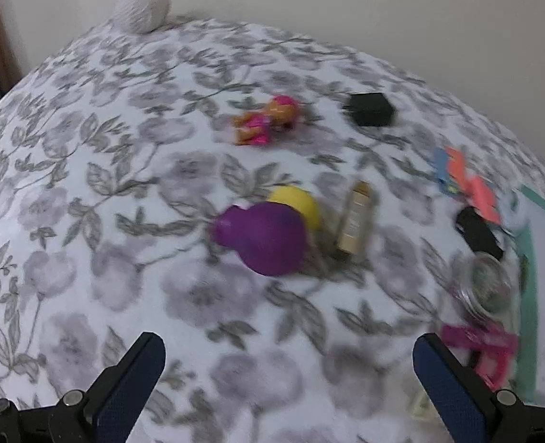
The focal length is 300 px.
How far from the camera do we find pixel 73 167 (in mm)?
280

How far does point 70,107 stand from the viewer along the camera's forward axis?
13.15 inches

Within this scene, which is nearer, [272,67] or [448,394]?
[448,394]

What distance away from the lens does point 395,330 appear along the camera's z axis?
0.737 feet

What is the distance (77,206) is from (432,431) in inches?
15.84

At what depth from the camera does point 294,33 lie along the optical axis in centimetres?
47.0

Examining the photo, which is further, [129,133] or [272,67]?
[272,67]

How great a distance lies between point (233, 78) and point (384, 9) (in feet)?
1.004

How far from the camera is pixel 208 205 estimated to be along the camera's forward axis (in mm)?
268

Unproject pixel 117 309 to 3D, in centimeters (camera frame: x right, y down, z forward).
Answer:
(-13.0, 7.0, 21.2)

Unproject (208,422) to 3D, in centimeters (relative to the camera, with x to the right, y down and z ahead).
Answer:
(-5.0, 14.7, 17.7)

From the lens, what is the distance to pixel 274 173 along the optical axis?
0.964 ft

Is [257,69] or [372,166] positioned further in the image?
[257,69]

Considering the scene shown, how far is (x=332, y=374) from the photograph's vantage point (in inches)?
8.00

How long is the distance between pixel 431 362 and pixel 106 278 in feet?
0.805

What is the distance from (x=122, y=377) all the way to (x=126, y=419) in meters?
0.014

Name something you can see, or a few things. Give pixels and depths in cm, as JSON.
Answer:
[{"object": "purple ball", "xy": [272, 241], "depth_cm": 20.2}]

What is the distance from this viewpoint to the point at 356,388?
0.198m
